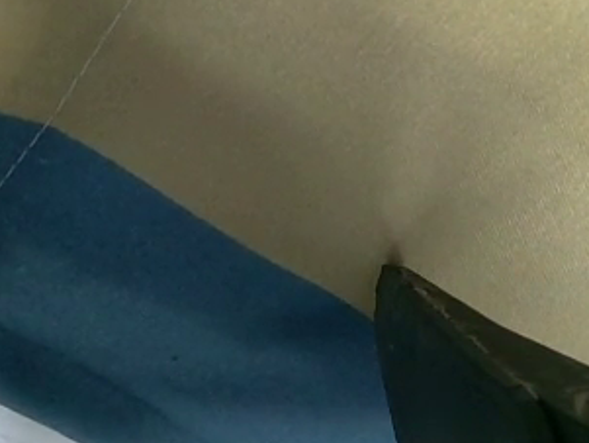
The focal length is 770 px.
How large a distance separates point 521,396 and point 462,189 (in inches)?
2.37

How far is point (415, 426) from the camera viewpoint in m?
0.125

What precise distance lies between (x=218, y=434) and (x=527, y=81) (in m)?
0.100

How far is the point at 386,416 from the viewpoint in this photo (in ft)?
0.574

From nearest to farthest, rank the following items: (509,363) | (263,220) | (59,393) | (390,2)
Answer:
(509,363), (390,2), (263,220), (59,393)

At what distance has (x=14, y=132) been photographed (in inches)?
4.95

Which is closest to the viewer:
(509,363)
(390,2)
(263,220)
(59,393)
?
(509,363)

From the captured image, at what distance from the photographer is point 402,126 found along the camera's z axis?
0.134 m

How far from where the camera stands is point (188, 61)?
12.2cm

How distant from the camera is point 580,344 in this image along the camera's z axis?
0.167 m

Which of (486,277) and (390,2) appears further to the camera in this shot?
(486,277)

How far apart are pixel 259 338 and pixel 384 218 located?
0.120 ft

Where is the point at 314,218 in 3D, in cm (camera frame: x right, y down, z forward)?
(0.3, -0.1, 14.2)

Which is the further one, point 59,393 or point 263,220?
point 59,393

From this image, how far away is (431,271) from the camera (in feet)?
0.500

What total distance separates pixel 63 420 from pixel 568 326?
4.28 inches

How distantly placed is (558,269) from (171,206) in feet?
0.248

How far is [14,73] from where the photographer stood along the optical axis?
120mm

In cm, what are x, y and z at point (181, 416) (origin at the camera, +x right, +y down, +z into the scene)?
(-2.5, 4.3, 17.0)

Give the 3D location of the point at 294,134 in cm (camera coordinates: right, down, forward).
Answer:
(0.0, -1.5, 13.2)

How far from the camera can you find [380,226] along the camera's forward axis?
14.5 centimetres

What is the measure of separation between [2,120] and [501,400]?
88mm

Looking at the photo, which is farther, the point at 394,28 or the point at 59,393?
the point at 59,393
